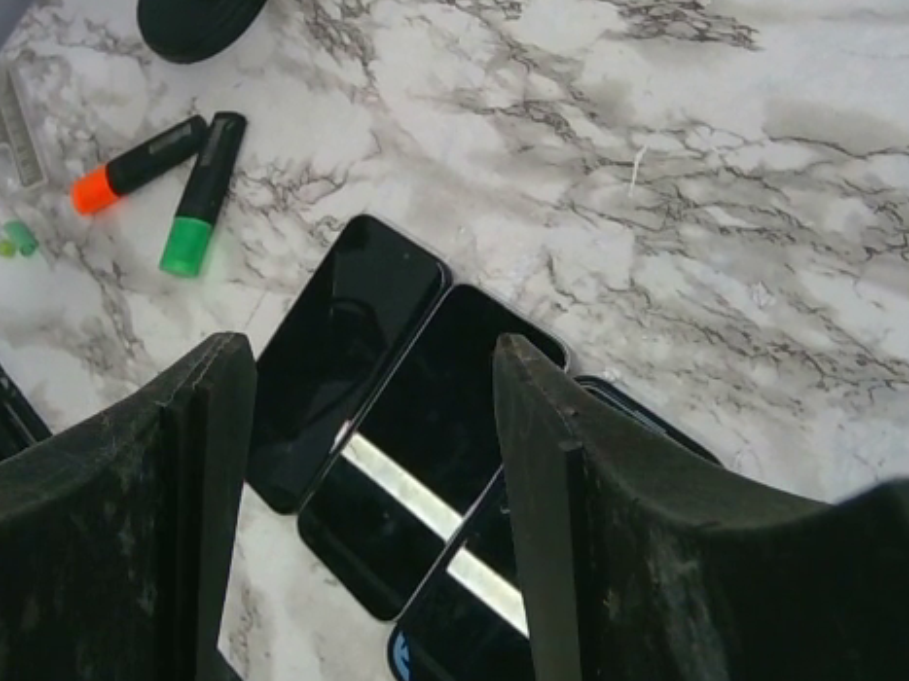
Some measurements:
How far should you strafe to line up with the dark phone at (x=460, y=650) in centimeters?
Answer: 3.1 centimeters to the right
How much distance separates the camera from the dark phone at (x=460, y=650) in centimeters?
Answer: 30.8 centimeters
